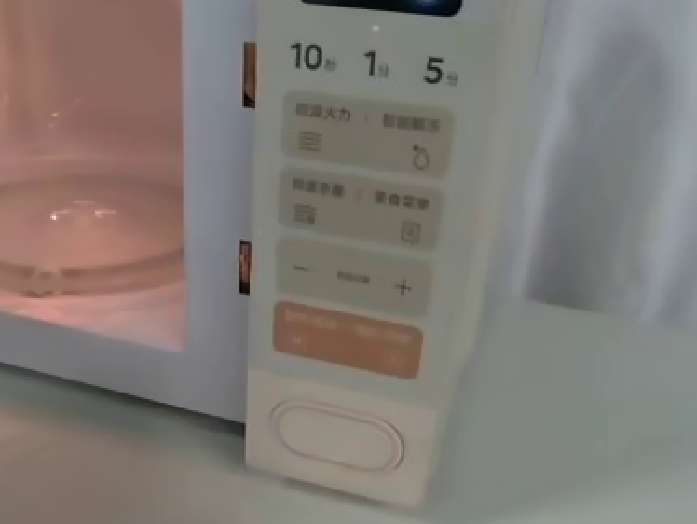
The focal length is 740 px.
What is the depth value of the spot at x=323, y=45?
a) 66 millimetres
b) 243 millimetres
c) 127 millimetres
b)
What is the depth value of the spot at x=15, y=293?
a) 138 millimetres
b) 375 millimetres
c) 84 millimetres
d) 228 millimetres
b)
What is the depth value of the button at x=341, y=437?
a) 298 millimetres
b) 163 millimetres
a)
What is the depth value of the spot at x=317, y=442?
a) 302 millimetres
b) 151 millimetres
a)
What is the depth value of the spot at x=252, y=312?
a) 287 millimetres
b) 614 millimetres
a)
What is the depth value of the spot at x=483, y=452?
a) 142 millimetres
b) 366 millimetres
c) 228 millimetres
b)
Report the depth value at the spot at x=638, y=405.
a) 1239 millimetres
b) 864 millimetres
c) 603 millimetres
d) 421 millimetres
d)
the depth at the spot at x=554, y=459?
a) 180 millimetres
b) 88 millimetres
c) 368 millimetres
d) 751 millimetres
c)
